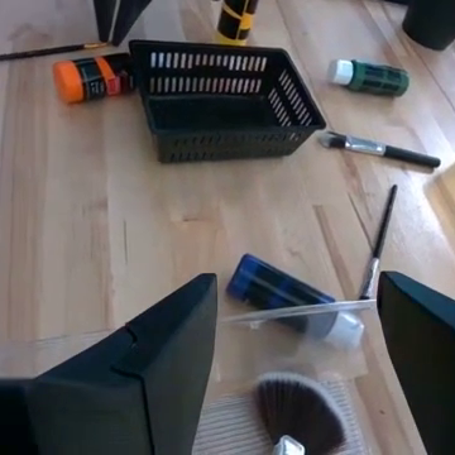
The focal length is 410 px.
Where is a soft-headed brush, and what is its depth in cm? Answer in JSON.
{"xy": [300, 407], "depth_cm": 26.2}
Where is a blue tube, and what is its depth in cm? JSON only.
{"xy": [290, 300], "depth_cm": 28.8}
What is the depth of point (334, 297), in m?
0.333
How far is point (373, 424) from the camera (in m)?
0.286
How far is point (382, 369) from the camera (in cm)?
31.0
